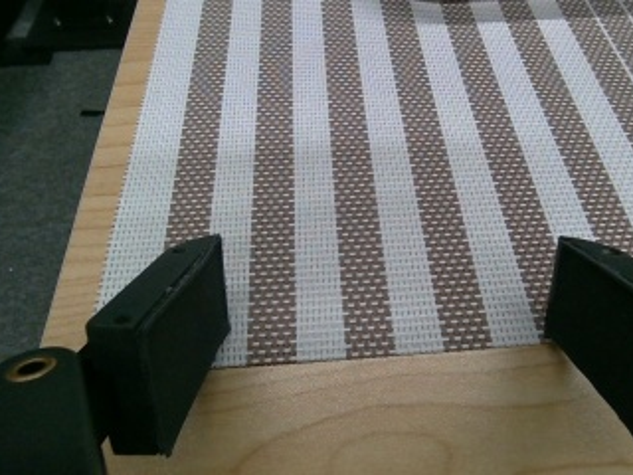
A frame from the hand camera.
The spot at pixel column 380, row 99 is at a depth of 14 centimetres.
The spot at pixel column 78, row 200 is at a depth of 94 centimetres.
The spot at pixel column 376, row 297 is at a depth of 10 centimetres.
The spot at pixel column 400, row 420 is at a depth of 9 centimetres.
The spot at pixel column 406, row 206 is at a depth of 12 centimetres.
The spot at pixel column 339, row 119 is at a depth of 13 centimetres.
